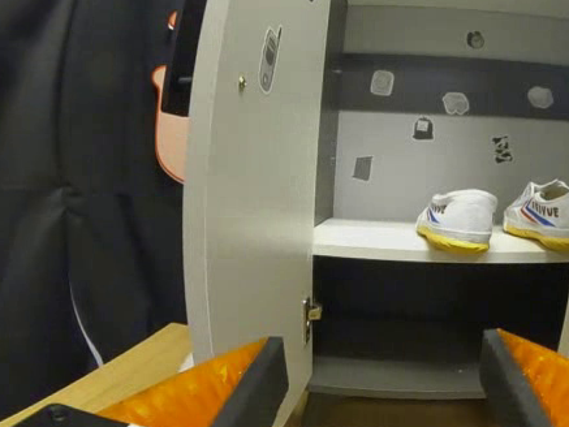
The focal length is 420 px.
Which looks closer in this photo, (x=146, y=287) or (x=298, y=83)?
(x=298, y=83)

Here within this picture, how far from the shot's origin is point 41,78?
2.937ft

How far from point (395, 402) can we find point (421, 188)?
42.1cm

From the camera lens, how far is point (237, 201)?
0.918 feet

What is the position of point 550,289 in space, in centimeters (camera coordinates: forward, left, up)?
(69.6, -51.0, -19.4)

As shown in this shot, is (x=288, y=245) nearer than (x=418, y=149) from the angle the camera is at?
Yes

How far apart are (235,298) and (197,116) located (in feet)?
0.460

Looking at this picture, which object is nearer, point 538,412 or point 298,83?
point 538,412

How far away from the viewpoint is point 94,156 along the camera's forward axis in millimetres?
1023

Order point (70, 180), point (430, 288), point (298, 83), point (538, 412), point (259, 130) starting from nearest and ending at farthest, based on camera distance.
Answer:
1. point (538, 412)
2. point (259, 130)
3. point (298, 83)
4. point (430, 288)
5. point (70, 180)

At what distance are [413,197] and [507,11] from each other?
0.453 m

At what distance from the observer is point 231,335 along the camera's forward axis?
0.281m

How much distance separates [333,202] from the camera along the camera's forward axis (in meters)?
0.739

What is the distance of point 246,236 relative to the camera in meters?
0.301

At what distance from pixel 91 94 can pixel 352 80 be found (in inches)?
28.43

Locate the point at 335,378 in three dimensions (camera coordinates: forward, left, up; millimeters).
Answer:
(552, -59, -268)

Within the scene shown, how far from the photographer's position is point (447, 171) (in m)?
0.694

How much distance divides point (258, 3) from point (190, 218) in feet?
0.578

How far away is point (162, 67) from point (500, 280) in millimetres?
981

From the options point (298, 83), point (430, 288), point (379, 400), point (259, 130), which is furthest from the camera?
point (430, 288)

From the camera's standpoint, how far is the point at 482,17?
2.044 ft

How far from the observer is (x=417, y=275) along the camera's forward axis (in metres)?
0.737

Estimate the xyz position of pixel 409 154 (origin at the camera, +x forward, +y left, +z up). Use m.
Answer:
(0.700, -0.219, 0.117)
